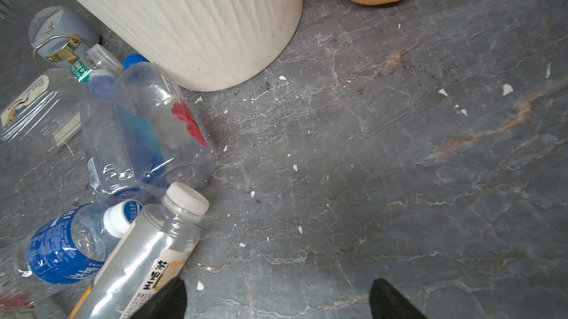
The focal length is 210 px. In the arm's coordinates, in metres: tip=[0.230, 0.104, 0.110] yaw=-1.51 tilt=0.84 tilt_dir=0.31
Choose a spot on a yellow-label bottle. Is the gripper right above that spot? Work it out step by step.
Yellow-label bottle: pixel (136, 272)
Where the gripper would land: (307, 266)
Gap right in the image ~ -0.128 m
Gap up in the image ~ -0.002 m
Image right, in the arm's axes = (cos(yaw), sin(yaw)) = (cos(-1.51), sin(-1.51)) = (0.061, -0.998)
Image up, in the arm's axes = (-sin(yaw), cos(yaw)) = (0.998, 0.061)
Move = gap right * image right + gap up * image up = -0.128 * (0.061, -0.998) + (-0.002) * (0.998, 0.061) = (-0.010, 0.128) m
Target = tip + move = (0.230, 0.104) + (-0.010, 0.128) = (0.220, 0.232) m
Distance to move = sqrt((-0.010)**2 + 0.128**2) = 0.128 m
Lined up (within 0.02 m)? 0.128 >= 0.02, so no
